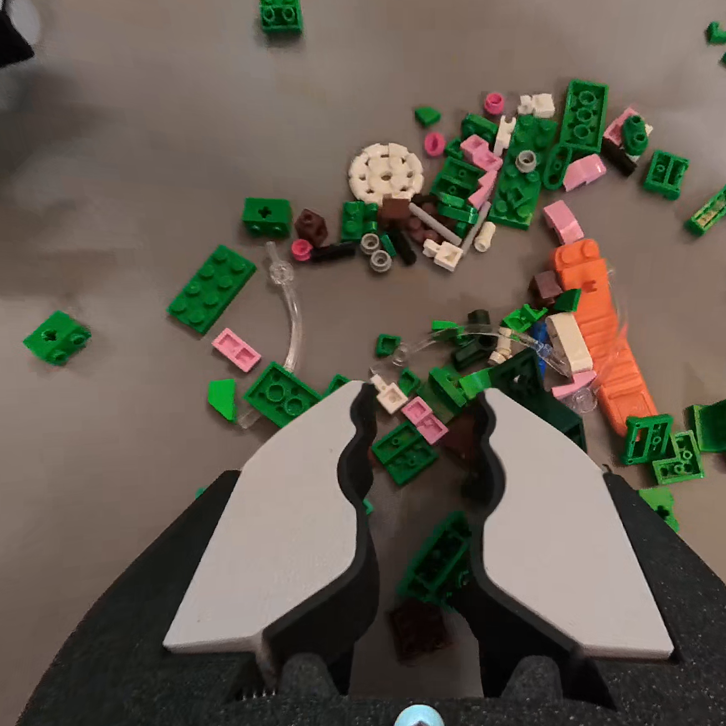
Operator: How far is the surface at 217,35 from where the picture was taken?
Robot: About 0.223 m
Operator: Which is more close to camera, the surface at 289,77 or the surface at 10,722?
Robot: The surface at 10,722
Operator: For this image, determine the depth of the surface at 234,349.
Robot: About 0.168 m
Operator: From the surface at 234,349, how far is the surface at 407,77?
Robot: About 0.134 m
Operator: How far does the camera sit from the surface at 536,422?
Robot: About 0.102 m
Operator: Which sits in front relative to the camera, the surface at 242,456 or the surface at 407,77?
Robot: The surface at 242,456
